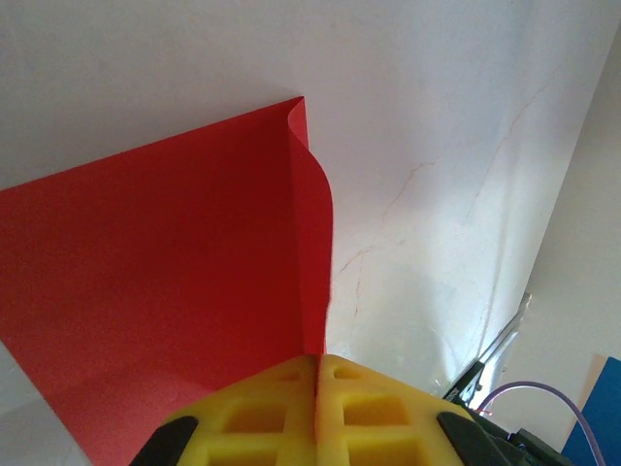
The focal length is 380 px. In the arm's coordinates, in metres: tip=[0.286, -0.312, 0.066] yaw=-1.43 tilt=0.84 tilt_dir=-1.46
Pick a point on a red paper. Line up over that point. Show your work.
Red paper: at (165, 264)
Where the gripper would land: (210, 300)
Offset right in the picture ≈ -0.011 m
Offset up in the picture ≈ 0.019 m
Picture right, in the arm's axes = (cos(yaw), sin(yaw)) = (cos(-1.43), sin(-1.43)) = (0.140, -0.990)
Picture up, in the arm's axes = (-sin(yaw), cos(yaw)) = (0.990, 0.140)
Move = offset right * picture right + offset up * picture up = -0.011 * (0.140, -0.990) + 0.019 * (0.990, 0.140) = (0.017, 0.014) m
Target = tip + move = (0.286, -0.312) + (0.017, 0.014) = (0.303, -0.298) m
Distance to move = sqrt(0.017^2 + 0.014^2) = 0.022 m
Already lined up (within 0.02 m)? 0.022 >= 0.02, so no
